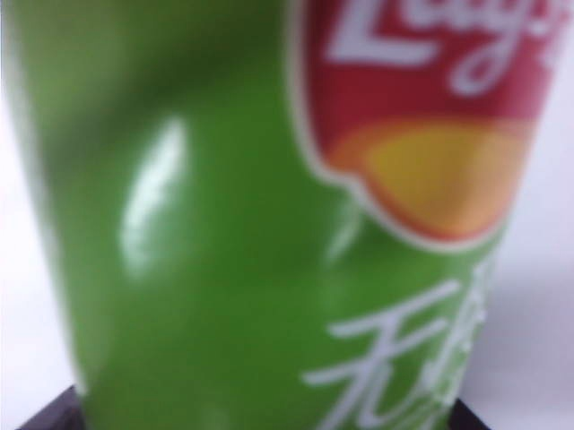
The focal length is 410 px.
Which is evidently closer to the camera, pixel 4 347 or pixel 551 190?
pixel 551 190

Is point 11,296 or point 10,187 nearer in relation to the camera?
point 10,187

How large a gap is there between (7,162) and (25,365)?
3.57 inches

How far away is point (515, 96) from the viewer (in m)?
0.099

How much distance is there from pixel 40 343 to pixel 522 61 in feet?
0.616

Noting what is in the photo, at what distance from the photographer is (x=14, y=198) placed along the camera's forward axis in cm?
13.5

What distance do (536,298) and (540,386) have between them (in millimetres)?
30

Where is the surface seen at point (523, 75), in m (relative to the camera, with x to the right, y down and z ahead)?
(0.055, -0.033, 0.098)

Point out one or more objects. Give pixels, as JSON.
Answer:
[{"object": "can", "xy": [269, 224]}]

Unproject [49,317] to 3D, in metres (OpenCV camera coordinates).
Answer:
(-0.091, 0.039, 0.154)

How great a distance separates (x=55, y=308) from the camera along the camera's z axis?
151 millimetres

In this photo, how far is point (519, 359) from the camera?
11.7 cm

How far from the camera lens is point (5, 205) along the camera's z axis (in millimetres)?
138

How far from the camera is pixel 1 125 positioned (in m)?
0.125

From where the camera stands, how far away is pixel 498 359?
118 mm

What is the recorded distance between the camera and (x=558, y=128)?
3.66 inches

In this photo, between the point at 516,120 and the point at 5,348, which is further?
the point at 5,348
